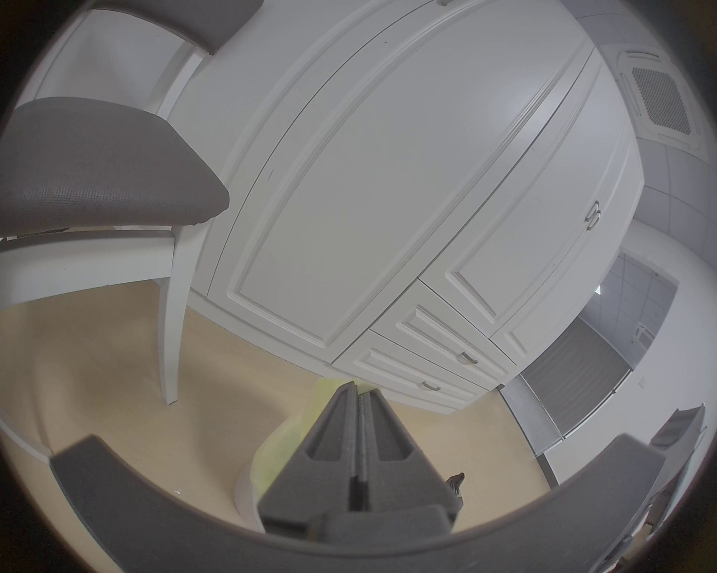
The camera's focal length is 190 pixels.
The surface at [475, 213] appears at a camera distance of 37.6 cm.
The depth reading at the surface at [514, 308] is 52.6 cm.
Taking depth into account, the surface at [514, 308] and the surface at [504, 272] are 16.9 cm apart.
